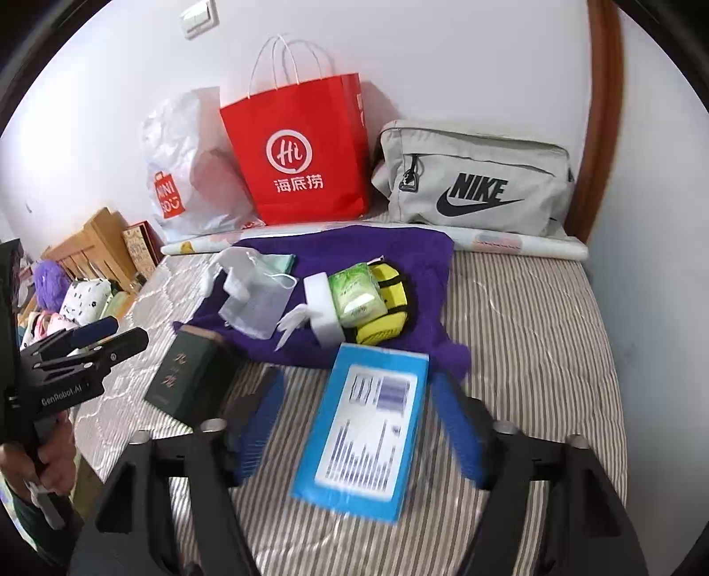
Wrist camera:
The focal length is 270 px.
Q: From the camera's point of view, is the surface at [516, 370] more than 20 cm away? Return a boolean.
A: True
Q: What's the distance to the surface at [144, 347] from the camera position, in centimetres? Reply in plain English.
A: Roughly 16.1 cm.
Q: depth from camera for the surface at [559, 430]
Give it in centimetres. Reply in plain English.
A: 22.3 cm or so.
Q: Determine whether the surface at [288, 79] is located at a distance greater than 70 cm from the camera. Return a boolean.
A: False
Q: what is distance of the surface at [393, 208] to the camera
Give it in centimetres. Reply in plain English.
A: Close to 45.4 cm.
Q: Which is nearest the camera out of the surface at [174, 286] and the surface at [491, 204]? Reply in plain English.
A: The surface at [491, 204] is closer.
